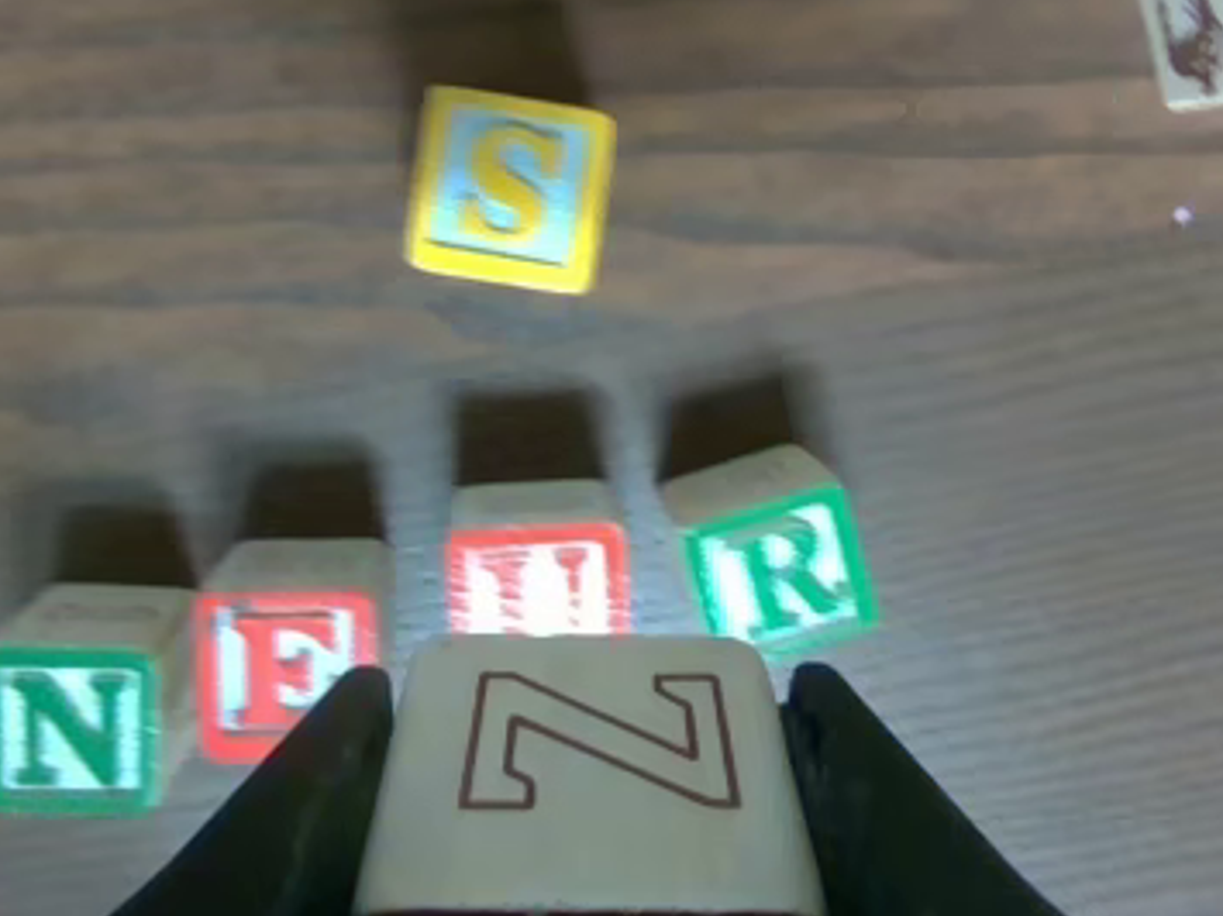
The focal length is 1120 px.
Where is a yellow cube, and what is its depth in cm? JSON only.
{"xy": [511, 153], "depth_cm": 18.2}
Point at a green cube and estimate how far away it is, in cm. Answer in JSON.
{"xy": [756, 507], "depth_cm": 19.1}
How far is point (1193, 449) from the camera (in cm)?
22.7
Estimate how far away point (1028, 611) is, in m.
0.229
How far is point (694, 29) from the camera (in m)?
0.211
